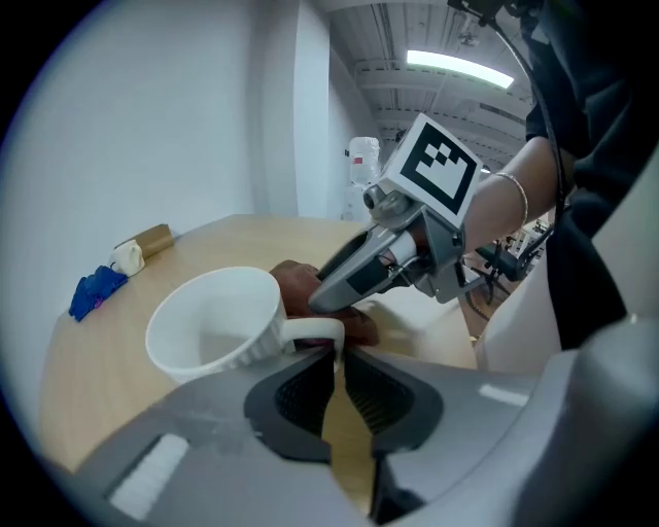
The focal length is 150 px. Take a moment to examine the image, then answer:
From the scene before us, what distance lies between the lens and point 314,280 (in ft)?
0.519

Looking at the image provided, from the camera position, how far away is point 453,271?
0.123 meters

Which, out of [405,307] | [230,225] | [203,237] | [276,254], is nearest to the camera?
[405,307]

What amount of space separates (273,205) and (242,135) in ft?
1.622

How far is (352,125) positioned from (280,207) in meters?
2.312

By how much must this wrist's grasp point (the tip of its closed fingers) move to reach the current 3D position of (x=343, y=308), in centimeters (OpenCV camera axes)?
(0.2, -1.3, 3.3)

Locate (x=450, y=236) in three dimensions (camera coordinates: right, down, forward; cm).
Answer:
(8.6, -2.1, 9.6)

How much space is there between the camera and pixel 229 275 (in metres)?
0.119

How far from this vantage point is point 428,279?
0.133 m

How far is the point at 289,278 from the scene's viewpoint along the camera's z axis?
15.8 cm

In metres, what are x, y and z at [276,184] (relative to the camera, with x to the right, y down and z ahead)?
(-0.375, -0.540, 0.945)

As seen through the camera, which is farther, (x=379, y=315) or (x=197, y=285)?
(x=379, y=315)

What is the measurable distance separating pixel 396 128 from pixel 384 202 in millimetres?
5119

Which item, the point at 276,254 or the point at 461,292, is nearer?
the point at 461,292

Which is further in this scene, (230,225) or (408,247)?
(230,225)

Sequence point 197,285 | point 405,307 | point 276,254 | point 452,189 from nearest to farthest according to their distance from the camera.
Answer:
point 452,189 → point 197,285 → point 405,307 → point 276,254

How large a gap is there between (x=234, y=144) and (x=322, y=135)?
68.7cm

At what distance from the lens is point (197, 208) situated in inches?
23.40

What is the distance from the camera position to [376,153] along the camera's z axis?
119.9cm

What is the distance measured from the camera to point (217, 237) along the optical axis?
47.9cm

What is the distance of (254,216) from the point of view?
2.352ft

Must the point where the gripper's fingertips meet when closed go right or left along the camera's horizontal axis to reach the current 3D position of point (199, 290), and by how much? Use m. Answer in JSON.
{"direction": "left", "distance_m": 0.123}

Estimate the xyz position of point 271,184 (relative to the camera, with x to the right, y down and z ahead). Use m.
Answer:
(-0.415, -0.547, 0.952)

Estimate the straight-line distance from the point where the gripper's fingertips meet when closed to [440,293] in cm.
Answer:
10.6

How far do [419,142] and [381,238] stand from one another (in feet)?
0.243

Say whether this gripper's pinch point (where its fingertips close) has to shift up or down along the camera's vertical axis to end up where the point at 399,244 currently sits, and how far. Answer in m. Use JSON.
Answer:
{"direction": "up", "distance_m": 0.069}

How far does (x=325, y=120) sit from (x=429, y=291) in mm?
1465
